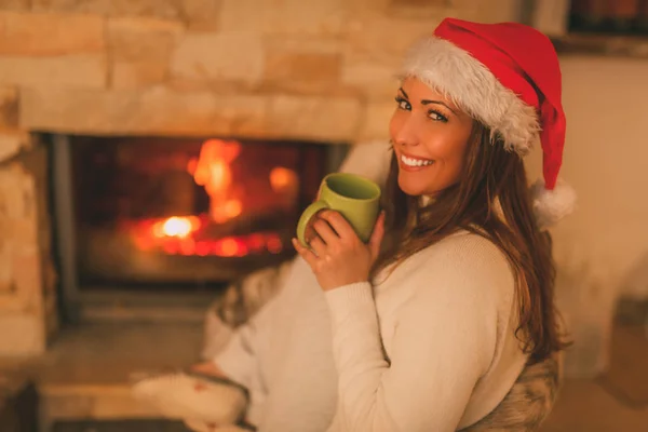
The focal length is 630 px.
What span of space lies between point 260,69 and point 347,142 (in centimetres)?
35

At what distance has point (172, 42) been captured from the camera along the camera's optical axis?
5.41 feet

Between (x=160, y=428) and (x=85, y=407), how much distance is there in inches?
8.6

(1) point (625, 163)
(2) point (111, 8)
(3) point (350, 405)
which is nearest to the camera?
(3) point (350, 405)

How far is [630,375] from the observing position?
2.17m

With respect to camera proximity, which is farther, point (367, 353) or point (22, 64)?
point (22, 64)

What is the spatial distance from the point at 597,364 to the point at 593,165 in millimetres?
690

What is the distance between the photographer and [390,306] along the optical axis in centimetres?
108

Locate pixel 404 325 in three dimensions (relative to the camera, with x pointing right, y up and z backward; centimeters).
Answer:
(13, -17, -100)

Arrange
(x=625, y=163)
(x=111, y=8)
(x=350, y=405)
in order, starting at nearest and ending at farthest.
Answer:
1. (x=350, y=405)
2. (x=111, y=8)
3. (x=625, y=163)

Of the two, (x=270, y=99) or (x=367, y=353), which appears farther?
(x=270, y=99)

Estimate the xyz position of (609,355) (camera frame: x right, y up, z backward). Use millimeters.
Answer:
(1033, -506, -2270)

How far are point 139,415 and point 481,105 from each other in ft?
4.49

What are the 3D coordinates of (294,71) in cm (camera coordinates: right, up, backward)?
(-8, 39, -170)

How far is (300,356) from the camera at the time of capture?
1.22m

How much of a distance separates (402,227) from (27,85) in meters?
1.06

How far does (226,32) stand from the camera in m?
1.65

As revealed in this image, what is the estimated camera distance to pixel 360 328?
1051 millimetres

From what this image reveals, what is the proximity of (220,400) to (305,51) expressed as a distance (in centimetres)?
92

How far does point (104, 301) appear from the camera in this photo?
6.79ft

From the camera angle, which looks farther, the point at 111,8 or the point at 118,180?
the point at 118,180

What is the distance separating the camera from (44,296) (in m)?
1.86

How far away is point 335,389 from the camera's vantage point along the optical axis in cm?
120
